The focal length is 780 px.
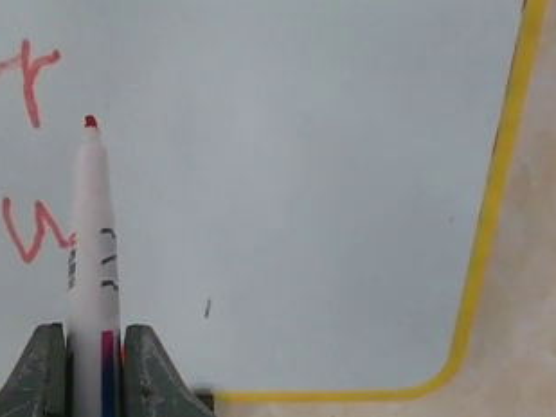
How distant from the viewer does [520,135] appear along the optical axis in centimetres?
40.3

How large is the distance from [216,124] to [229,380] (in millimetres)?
126

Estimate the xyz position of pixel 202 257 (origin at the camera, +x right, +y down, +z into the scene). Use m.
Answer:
(-0.029, 0.019, 0.295)

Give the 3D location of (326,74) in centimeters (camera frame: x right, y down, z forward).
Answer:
(1.4, -4.2, 25.6)

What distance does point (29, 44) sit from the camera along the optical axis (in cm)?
23.8

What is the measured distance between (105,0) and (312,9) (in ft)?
0.205

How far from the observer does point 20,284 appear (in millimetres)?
296

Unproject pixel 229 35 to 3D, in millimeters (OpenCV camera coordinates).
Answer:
(-16, -54, 244)

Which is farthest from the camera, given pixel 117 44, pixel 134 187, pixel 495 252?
pixel 495 252

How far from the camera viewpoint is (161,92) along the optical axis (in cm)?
25.3

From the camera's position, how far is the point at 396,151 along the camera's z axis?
276mm

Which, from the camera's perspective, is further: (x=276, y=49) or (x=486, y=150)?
(x=486, y=150)

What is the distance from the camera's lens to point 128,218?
0.925 feet

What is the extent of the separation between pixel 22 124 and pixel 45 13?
0.042 meters

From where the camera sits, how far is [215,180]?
275 mm

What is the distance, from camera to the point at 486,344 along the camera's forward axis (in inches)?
15.08

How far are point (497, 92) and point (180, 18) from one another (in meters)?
0.104

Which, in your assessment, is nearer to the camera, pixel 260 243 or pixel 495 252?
pixel 260 243

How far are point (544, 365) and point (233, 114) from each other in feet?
0.689

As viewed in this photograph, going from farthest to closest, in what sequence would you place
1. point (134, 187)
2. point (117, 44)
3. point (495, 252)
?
1. point (495, 252)
2. point (134, 187)
3. point (117, 44)

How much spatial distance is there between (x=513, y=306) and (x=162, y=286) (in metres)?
0.175

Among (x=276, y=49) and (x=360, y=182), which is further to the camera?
(x=360, y=182)

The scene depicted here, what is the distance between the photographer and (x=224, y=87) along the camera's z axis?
0.254 m
